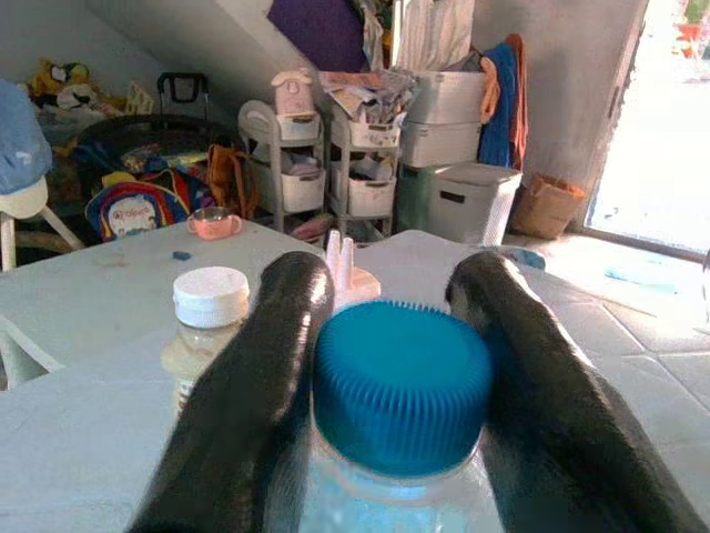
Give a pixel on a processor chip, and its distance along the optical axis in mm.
Processor chip not visible
